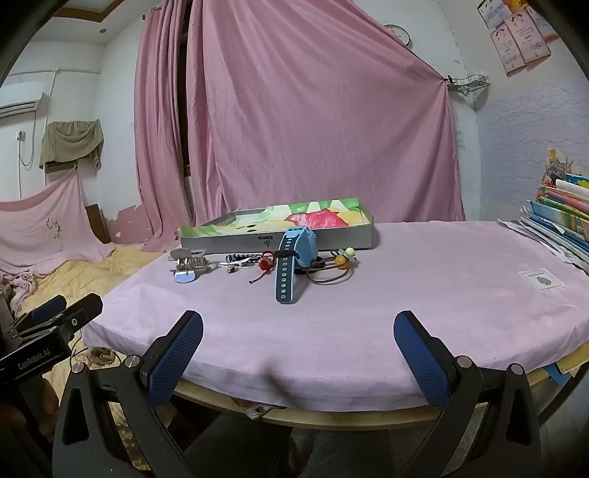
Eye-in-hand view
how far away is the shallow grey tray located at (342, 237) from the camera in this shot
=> Roughly 32.3 cm.
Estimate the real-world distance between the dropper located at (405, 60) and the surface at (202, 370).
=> Not found.
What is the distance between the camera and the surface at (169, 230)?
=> Roughly 165.8 cm.
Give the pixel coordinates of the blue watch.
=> (293, 257)
